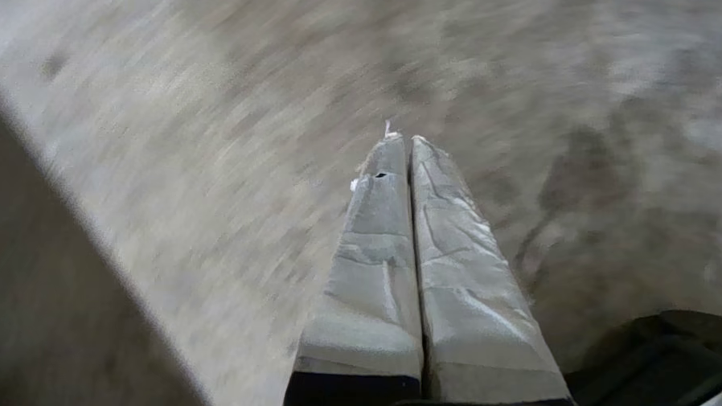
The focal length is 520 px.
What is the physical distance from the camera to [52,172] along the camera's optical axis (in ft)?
1.788

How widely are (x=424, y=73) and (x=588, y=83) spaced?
0.172 meters

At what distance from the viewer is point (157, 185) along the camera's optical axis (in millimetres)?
547

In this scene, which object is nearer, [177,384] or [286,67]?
[286,67]

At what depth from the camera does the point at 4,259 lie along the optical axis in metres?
0.555

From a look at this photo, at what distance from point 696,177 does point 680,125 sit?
5.7cm

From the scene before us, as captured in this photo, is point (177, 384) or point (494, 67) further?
point (177, 384)

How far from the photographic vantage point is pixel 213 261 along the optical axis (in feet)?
1.825

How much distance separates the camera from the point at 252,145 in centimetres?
54.2

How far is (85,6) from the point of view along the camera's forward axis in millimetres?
526

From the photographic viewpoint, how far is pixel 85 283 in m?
0.558

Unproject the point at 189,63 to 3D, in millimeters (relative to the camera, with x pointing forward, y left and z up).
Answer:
(533, 179, 146)

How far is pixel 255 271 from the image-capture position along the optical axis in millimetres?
558

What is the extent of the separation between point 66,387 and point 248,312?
0.718 feet

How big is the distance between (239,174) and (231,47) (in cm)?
13.2

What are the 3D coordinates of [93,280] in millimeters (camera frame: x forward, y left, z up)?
(558, 288, -84)

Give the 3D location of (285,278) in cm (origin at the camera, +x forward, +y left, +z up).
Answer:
(55.9, 8.2, -8.0)

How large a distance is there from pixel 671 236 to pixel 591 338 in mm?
138

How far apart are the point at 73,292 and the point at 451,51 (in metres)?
0.478

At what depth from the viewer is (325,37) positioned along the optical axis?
53.0cm
